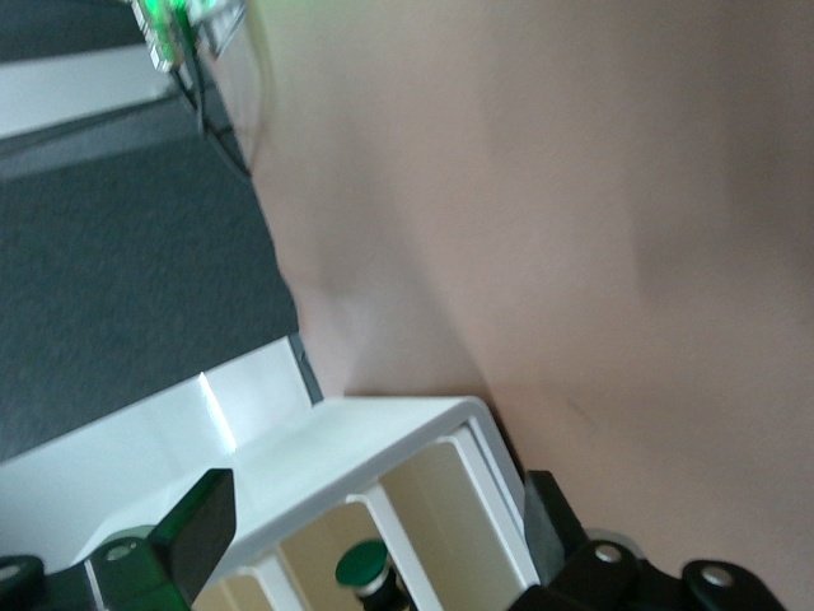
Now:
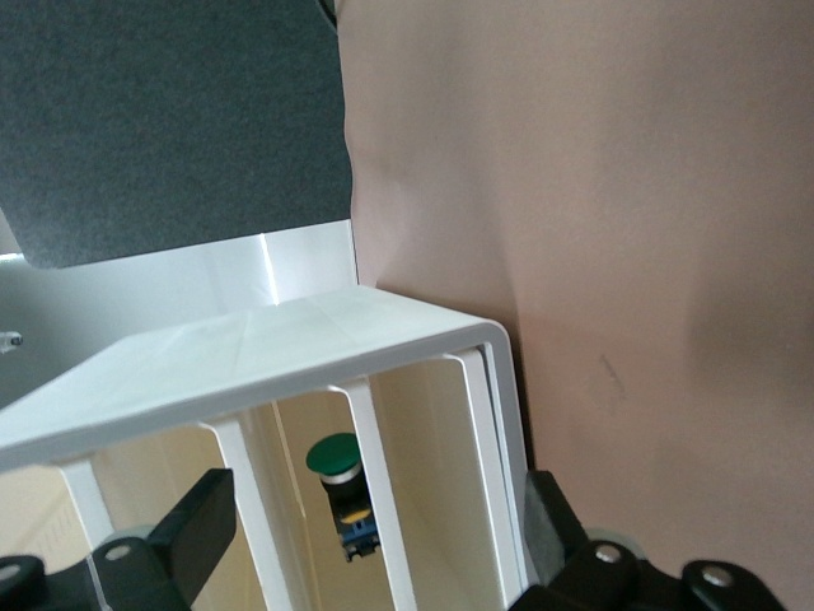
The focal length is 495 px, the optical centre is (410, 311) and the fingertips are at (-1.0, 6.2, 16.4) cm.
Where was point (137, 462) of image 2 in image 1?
out of view
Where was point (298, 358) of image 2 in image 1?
[310, 481]
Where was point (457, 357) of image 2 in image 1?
[450, 437]
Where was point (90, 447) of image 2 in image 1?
out of view
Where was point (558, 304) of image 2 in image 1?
[520, 369]
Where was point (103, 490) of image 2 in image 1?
out of view
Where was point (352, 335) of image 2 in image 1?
[351, 445]
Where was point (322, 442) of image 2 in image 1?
[345, 557]
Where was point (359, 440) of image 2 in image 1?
[387, 540]
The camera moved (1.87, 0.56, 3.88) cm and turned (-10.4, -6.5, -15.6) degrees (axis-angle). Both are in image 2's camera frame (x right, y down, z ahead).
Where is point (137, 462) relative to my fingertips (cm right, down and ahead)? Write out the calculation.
In image 1: out of view, so can't triangulate
Estimated depth: about 27.7 cm
Right of the camera: about -15.5 cm
Down from the camera: about 8.6 cm
Offset = (right, down, depth) - fingertips = (-15.5, 8.6, 27.7) - (-1.0, 6.2, 16.4) = (-14.5, 2.4, 11.3) cm
Between the fingers? no
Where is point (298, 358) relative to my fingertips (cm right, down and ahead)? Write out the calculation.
In image 1: (310, 481)
Lens distortion: small
With the camera's turn undone = (310, 481) rotated by (10.4, 6.5, 15.6) degrees = (342, 361)
Parallax in x = 342 - 298 = 44 px
Pixels from centre = 342 - 410 = -68 px
Depth = (focal length * move right - pixels from centre * move ahead) / parallax = (495 * 1.87 - (-68) * 3.88) / 44 = (925.65 - (-263.84)) / 44 = 1189.49 / 44 = 27.0 cm
Right of the camera = (x - centre x) * depth / focal length = (298 - 410) * 27.0 / 495 = -6.1 cm
Down from the camera = (y - centre y) * depth / focal length = (358 - 311) * 27.0 / 495 = 2.6 cm
Offset = (right, down, depth) - fingertips = (-6.1, 2.6, 27.0) - (-1.0, 6.2, 16.4) = (-5.1, -3.6, 10.6) cm
Between the fingers? no
